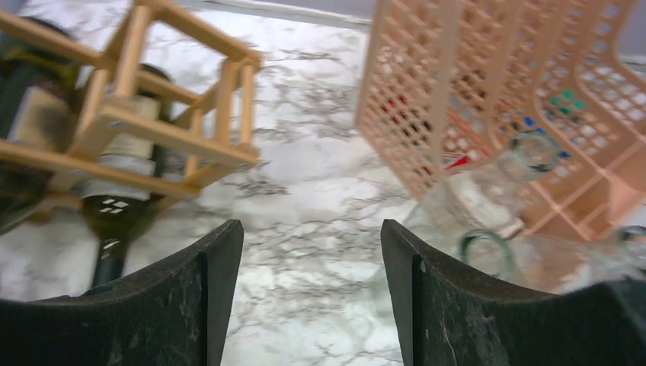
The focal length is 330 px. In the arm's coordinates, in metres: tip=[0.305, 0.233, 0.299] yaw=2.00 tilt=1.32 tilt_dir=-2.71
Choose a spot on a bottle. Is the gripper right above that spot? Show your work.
Bottle: at (117, 206)
Where the gripper would land: (321, 300)
Gap right in the image ≈ -0.212 m
Gap up in the image ≈ 0.083 m
Image right, in the arm's axes = (cos(yaw), sin(yaw)) = (cos(2.00), sin(2.00)) = (-0.416, 0.909)
Image up, in the arm's axes = (-sin(yaw), cos(yaw)) = (-0.909, -0.416)
Move = gap right × image right + gap up × image up = -0.212 × (-0.416, 0.909) + 0.083 × (-0.909, -0.416) = (0.013, -0.227) m
Goal = tip + move = (0.305, 0.233) + (0.013, -0.227) = (0.318, 0.006) m
Distance to move = √(0.013² + (-0.227)²) = 0.227 m
Lined up (within 0.02 m)? 0.227 ≥ 0.02, so no
